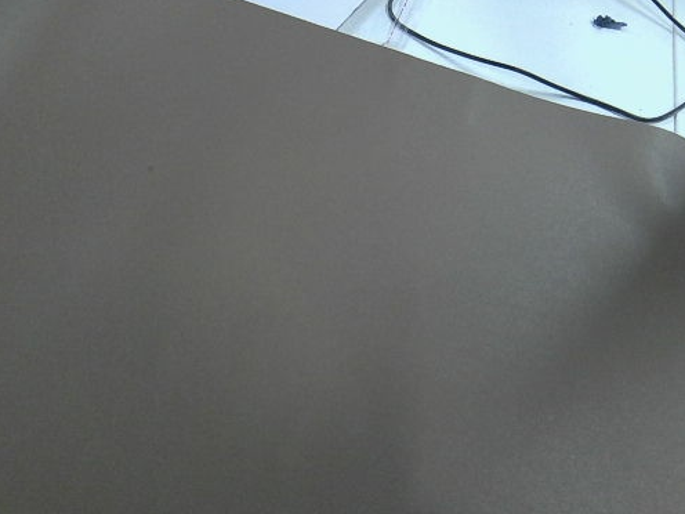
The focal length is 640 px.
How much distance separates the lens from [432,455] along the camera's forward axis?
0.707 feet

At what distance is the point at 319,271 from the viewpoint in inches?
9.72

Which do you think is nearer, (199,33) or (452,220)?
(452,220)

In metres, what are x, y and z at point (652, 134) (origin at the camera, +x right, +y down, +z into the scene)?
(0.152, -0.060, 0.314)

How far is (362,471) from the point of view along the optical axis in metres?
0.21

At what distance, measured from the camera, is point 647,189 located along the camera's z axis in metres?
0.30

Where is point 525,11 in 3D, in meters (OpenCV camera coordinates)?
(0.151, -0.203, 0.531)

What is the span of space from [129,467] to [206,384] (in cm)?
3.5

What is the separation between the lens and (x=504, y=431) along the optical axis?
8.79 inches

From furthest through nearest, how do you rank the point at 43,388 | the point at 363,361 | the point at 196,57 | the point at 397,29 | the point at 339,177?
1. the point at 397,29
2. the point at 196,57
3. the point at 339,177
4. the point at 363,361
5. the point at 43,388

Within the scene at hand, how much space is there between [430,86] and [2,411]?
22.7 cm

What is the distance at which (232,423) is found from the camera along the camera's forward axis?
8.30 inches

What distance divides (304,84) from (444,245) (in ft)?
0.33

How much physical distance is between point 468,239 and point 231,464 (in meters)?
0.13

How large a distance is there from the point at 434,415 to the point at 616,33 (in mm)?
441

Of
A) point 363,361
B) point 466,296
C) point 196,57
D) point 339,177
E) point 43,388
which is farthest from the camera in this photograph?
point 196,57

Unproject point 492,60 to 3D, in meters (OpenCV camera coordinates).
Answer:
(0.114, -0.150, 0.491)

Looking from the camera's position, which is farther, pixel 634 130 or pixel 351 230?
pixel 634 130

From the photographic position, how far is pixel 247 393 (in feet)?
0.71

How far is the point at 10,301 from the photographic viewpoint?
0.22 meters

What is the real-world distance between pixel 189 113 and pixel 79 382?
0.12 metres

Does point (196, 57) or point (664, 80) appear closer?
point (196, 57)

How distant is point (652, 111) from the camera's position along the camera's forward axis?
1.608ft
